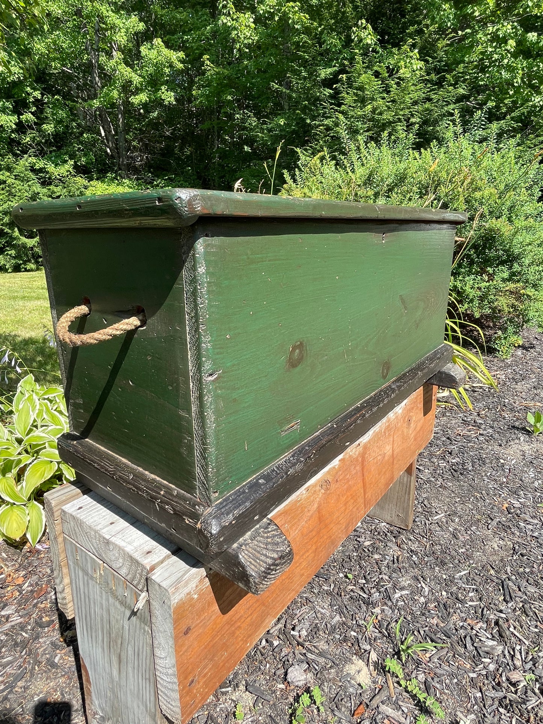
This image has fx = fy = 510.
the depth at the braided rope at [92, 334] in metres?
=> The z-distance from the camera to the braided rope at [92, 334] is 0.687 meters.
